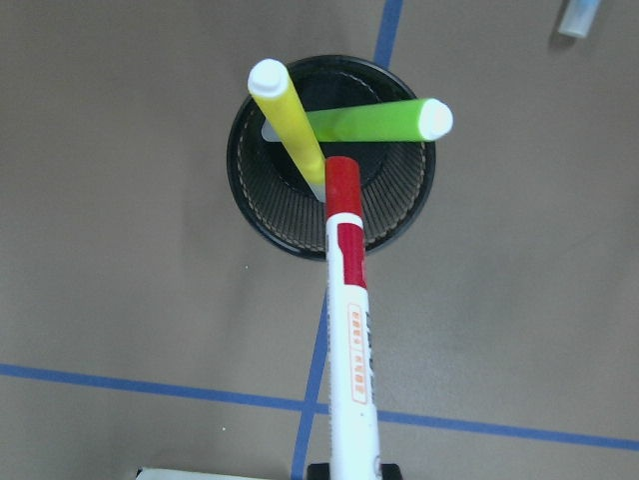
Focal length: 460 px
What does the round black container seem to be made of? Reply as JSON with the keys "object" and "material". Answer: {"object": "round black container", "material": "metal mesh"}
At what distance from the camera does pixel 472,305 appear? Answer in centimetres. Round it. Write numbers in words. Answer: Thirty-three centimetres.
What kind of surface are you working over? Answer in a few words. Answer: A flat grey-brown surface with blue lines
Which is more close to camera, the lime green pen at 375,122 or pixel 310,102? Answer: The lime green pen at 375,122.
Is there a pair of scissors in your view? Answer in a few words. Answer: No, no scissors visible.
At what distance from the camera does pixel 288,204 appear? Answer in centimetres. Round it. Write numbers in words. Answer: Twenty-six centimetres.
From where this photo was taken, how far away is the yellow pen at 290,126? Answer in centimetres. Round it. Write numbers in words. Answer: Nineteen centimetres.
